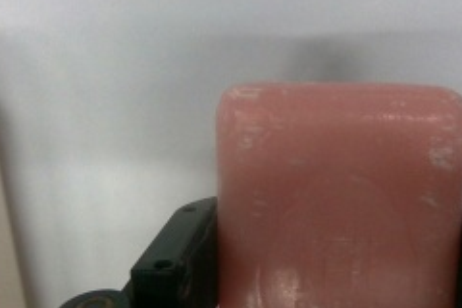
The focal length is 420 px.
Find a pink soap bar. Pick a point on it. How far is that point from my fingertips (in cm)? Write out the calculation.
Where the fingertips would meet: pixel (323, 235), depth: about 11.2 cm
Pink soap bar: pixel (343, 153), depth: about 7.6 cm
Ahead = object depth - fingertip depth = 7.6 - 11.2 = -3.6 cm
Right of the fingertips: about 0.1 cm
Down from the fingertips: about -1.7 cm
Distance = sqrt(ahead^2 + right^2 + down^2) = sqrt((-3.6)^2 + 0.1^2 + (-1.7)^2) = 4.0 cm
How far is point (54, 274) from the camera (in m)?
0.143
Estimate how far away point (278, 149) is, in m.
0.076
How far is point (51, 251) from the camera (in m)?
0.141
